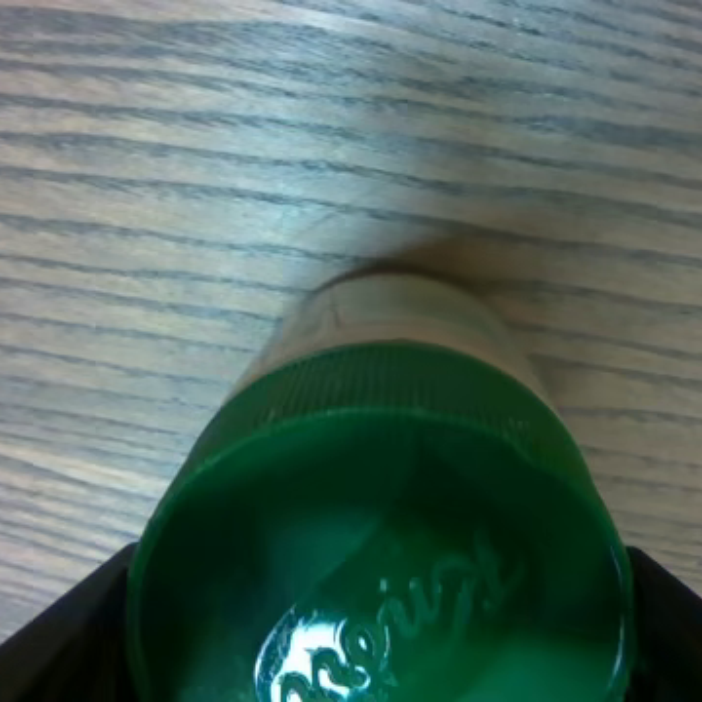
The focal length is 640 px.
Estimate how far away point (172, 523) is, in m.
0.073
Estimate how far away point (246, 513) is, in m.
0.073
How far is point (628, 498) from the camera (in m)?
0.168
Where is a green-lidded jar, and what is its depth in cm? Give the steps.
Position in the image: (383, 558)
Edge pixels: (170, 487), (593, 487)
Apparent size = 593 − 170 = 423 px
True size ≈ 5.0 cm
Depth = focal length × true size / apparent size = 640 × 5.0 / 423 = 7.6 cm
